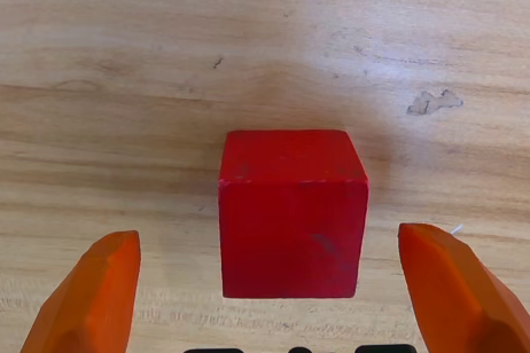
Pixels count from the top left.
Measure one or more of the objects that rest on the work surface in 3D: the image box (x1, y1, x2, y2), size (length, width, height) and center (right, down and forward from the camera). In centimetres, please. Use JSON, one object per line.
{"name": "red cube", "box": [219, 130, 368, 298], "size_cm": [3.9, 3.9, 4.2], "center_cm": [0.7, 0.9, 14.3]}

